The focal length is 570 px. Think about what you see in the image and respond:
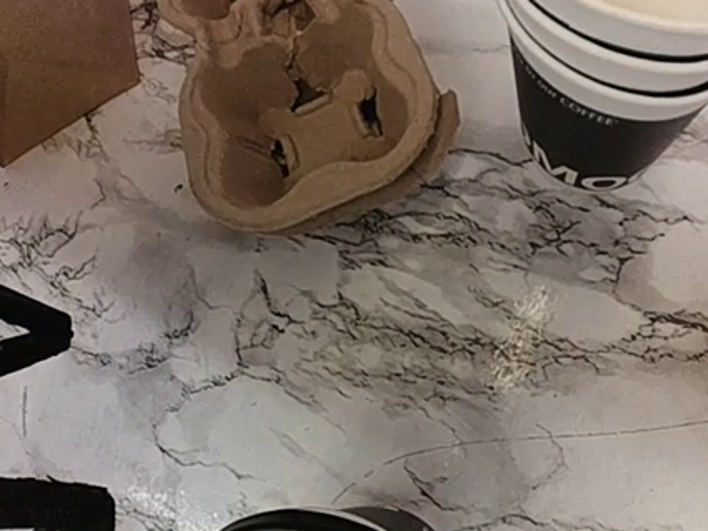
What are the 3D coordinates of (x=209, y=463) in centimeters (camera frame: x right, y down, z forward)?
(-7.0, 9.4, 25.9)

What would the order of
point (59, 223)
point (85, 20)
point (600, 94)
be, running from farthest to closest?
point (59, 223)
point (85, 20)
point (600, 94)

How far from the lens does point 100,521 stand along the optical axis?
0.124m

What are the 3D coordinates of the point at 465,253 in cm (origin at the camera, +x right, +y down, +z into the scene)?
(5.1, -0.5, 25.8)

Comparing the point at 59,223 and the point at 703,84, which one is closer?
the point at 703,84

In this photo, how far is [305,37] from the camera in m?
0.245

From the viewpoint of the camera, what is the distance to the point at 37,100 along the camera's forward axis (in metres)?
0.312

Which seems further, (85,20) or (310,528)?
(85,20)

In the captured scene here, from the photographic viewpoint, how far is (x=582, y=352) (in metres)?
0.235

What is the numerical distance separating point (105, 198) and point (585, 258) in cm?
26.0

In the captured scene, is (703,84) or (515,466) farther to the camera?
(515,466)

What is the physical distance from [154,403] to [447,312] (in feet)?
0.500

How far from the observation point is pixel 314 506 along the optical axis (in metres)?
0.243

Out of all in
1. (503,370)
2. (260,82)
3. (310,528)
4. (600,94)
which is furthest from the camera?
(260,82)

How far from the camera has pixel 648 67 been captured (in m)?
0.131

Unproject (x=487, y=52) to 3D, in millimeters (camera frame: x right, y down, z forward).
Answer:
(69, -112, 282)

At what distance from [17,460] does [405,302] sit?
244mm

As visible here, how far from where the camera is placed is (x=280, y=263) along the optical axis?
27.6cm

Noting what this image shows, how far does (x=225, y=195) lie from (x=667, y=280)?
7.70 inches

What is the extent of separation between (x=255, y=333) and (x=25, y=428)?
15.8 cm

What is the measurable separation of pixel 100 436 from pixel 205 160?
0.521ft

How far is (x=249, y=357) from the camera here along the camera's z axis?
0.881 ft

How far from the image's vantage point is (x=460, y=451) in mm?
236
